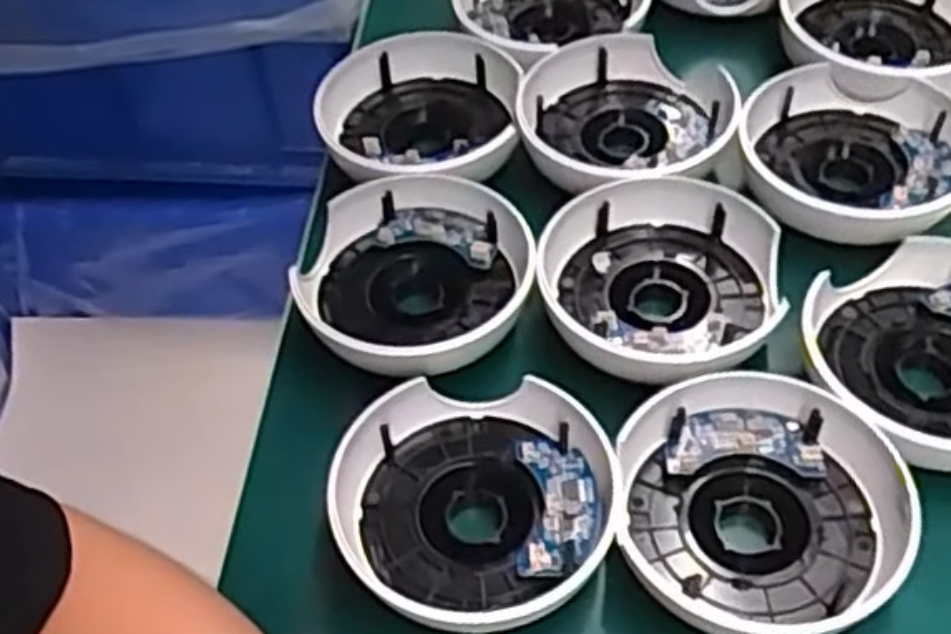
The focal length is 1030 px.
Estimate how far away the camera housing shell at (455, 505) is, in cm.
44.0
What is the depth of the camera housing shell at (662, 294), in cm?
50.8
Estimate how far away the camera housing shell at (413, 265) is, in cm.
51.7
